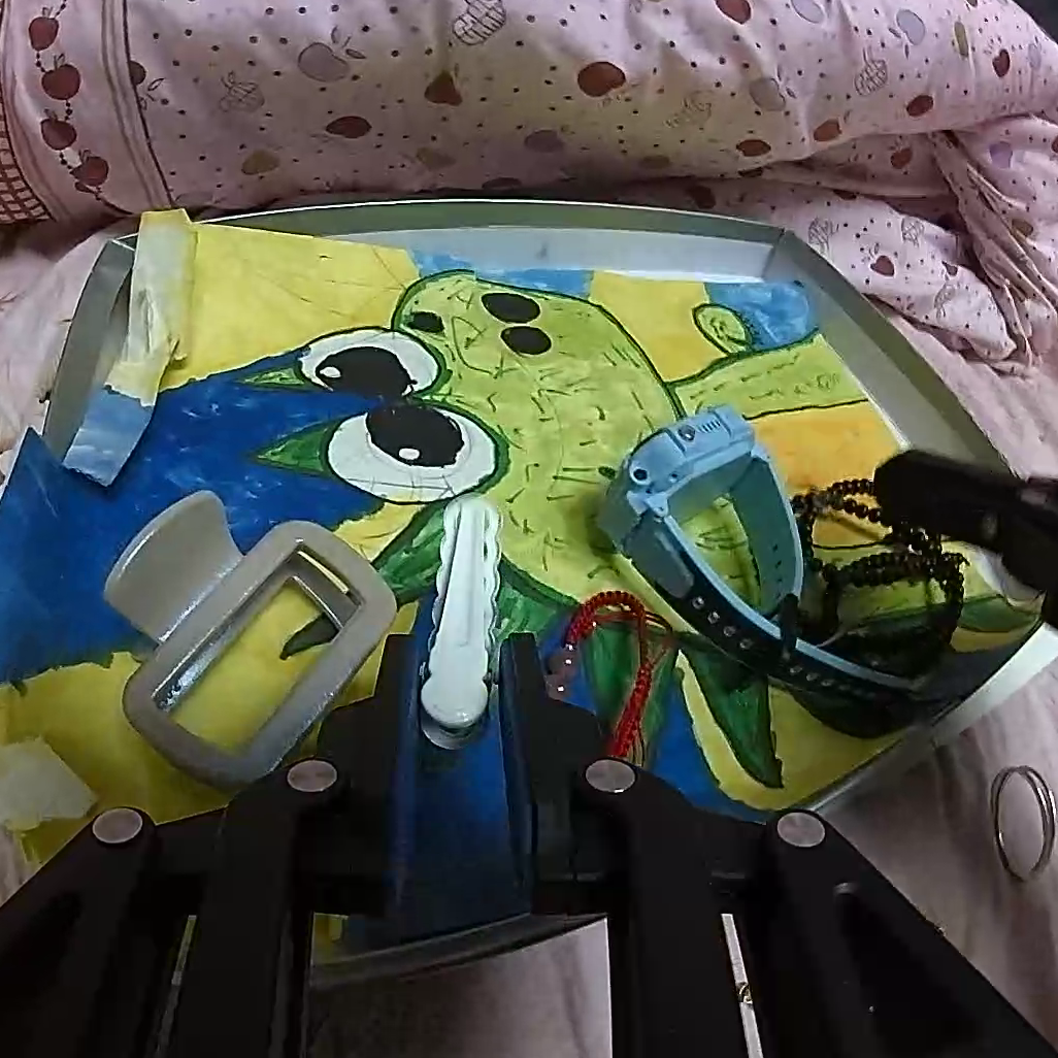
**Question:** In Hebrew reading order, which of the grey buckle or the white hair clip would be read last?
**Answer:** the grey buckle

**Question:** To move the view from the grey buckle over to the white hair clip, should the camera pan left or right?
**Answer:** right

